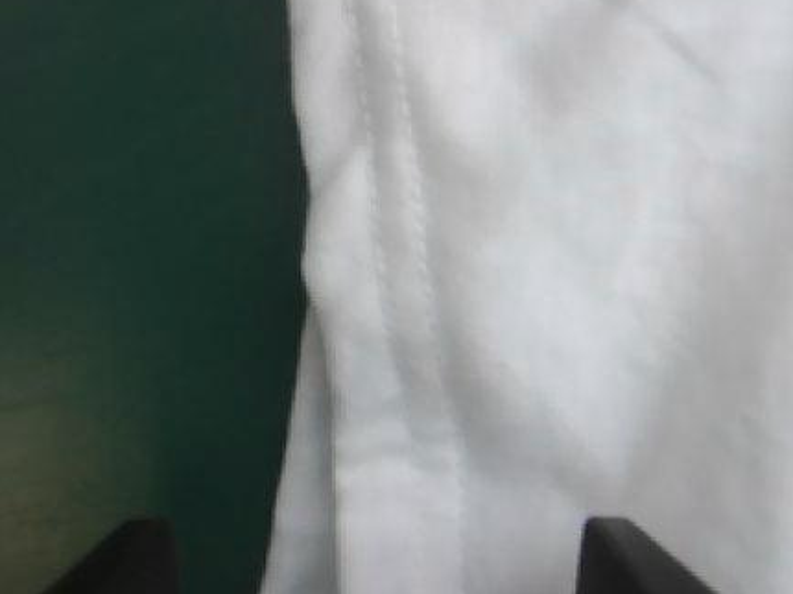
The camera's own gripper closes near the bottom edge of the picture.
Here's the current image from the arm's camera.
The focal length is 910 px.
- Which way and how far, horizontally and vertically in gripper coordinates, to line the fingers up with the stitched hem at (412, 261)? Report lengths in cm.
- Right 0.4 cm, up 3.9 cm.
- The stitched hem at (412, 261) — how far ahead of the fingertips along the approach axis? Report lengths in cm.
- 1.6 cm.
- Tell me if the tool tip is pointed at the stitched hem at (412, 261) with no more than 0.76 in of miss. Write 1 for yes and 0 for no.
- 0
